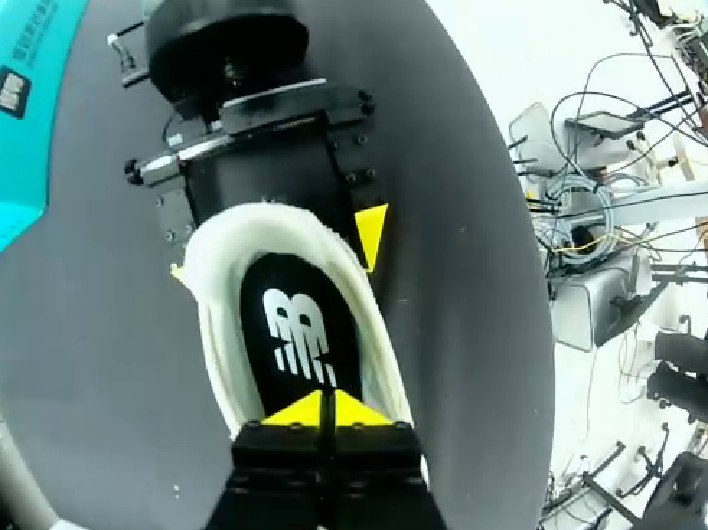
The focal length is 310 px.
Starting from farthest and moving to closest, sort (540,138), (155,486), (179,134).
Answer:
(540,138) → (155,486) → (179,134)

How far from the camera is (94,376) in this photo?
0.591 ft

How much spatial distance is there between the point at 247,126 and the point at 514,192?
19.2 centimetres

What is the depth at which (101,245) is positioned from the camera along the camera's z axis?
0.604 feet

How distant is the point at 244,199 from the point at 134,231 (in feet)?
0.307

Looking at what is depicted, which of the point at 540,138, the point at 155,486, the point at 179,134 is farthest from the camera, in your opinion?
the point at 540,138

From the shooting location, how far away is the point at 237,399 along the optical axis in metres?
0.113

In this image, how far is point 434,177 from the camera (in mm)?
204

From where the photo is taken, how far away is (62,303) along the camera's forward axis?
0.587 feet

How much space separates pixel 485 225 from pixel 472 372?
0.351 feet

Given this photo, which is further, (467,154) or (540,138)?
(540,138)

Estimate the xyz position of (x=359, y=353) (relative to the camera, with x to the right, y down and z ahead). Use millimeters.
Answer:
(3, 45, 151)

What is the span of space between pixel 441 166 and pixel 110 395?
0.329 meters

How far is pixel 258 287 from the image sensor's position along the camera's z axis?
0.493 ft

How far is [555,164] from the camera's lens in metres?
0.724

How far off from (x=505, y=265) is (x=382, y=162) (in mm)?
116

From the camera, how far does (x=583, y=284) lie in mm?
702

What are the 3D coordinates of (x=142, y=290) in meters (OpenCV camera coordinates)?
(-0.158, 0.017, 0.187)

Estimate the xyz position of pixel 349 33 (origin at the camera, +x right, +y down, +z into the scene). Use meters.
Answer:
(0.002, -0.197, 0.203)

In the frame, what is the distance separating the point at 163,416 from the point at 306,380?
0.142 m

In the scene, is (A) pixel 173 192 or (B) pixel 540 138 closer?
(A) pixel 173 192

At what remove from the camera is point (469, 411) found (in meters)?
0.202

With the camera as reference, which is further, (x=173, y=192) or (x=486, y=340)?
(x=486, y=340)
